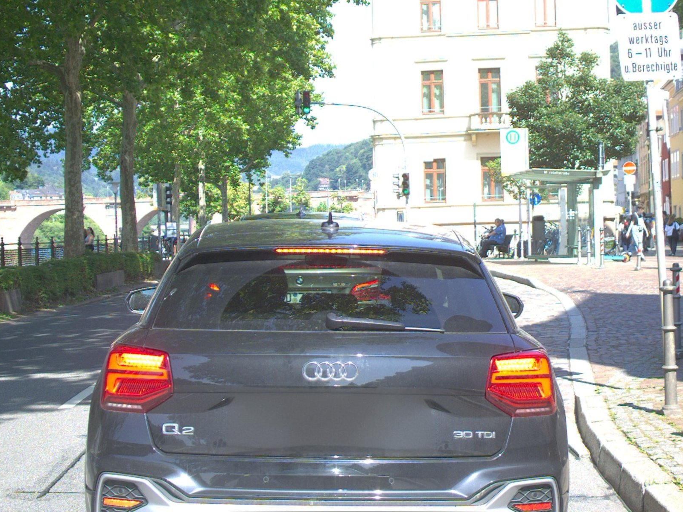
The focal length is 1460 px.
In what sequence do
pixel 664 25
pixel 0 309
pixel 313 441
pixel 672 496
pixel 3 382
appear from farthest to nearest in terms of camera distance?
pixel 0 309 → pixel 3 382 → pixel 664 25 → pixel 672 496 → pixel 313 441

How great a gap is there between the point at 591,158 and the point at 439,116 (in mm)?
25945

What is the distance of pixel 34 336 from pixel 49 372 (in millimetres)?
5815

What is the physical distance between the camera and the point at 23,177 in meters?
52.1

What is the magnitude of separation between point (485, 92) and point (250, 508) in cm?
6458

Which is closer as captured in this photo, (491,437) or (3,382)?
(491,437)

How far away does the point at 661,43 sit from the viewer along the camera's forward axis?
36.2 ft

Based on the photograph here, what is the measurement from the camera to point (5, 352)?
61.2ft

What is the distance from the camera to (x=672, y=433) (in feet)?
29.3

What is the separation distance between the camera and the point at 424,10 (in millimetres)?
68886

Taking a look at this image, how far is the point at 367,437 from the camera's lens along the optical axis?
5.09m

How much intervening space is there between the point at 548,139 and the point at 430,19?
2682cm

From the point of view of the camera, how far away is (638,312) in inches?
795

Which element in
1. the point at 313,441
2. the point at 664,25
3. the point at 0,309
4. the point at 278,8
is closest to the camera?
the point at 313,441

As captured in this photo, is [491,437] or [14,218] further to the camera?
[14,218]

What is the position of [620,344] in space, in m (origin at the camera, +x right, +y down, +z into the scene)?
(3.01, 0.95, 15.74)

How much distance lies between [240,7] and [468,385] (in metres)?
31.1

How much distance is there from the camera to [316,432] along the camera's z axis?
16.2 ft

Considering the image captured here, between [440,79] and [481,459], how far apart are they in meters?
64.9

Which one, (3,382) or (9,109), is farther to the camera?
(9,109)

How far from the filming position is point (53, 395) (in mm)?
12852

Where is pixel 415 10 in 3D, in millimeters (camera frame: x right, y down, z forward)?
(3513, -11538, 68927)

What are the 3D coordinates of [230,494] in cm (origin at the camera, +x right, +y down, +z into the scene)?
(-37, 79, 490)
